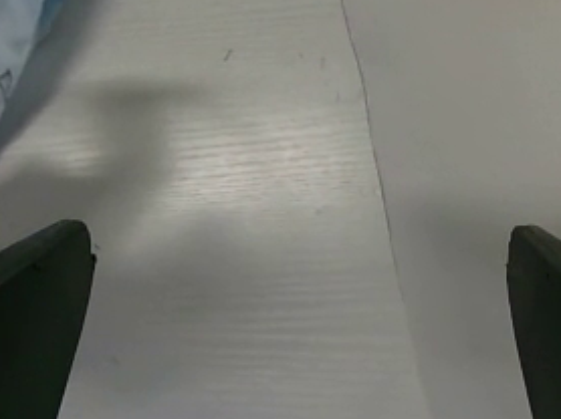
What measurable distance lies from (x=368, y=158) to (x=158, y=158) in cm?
10.3

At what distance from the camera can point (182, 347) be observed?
15.44 inches

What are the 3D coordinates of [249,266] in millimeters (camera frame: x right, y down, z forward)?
(-14, 26, 381)

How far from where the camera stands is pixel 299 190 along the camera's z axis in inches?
14.67

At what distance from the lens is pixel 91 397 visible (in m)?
0.406

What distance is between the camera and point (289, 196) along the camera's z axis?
1.227 feet

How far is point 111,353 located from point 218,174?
0.104 metres

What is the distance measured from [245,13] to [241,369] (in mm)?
170

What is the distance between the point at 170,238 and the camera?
0.390m

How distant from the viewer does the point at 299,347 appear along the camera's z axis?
0.377 m

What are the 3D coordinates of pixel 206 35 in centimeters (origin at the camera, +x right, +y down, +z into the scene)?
(-3.5, -8.5, 38.0)

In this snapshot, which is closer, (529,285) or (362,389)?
(529,285)

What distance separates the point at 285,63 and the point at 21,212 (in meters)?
0.156

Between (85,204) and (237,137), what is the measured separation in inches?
3.34

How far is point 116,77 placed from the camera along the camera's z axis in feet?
1.288

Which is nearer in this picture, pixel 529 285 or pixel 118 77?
pixel 529 285

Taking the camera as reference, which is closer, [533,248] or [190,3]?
[533,248]

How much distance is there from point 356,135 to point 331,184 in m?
0.025

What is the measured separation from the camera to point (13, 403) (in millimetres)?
119

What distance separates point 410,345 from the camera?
0.364 metres

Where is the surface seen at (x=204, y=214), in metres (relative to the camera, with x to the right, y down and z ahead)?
(-0.036, 0.002, 0.385)
